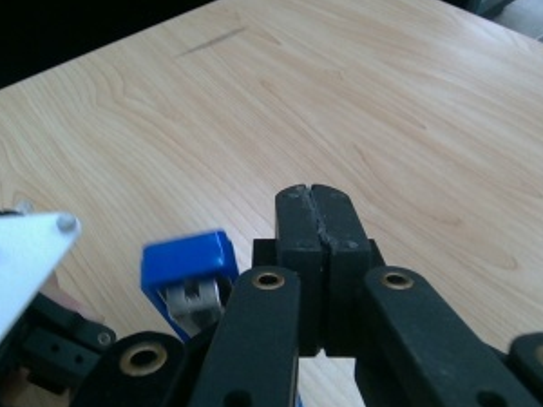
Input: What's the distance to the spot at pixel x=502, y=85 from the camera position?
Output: It's roughly 0.348 metres from the lens.
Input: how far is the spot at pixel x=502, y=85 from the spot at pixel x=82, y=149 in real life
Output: I get 0.370 metres.
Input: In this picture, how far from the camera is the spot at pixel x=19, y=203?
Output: It's 0.293 metres away.
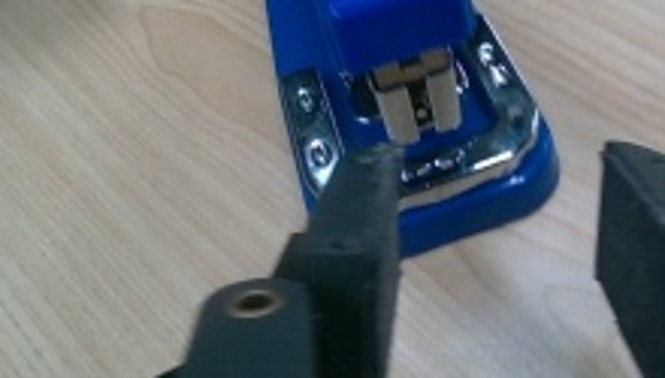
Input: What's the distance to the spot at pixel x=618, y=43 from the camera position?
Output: It's roughly 0.164 metres from the lens.
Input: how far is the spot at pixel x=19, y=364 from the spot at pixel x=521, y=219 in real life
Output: I get 0.112 metres.
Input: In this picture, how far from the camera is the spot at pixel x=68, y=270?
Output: It's 0.166 metres away.
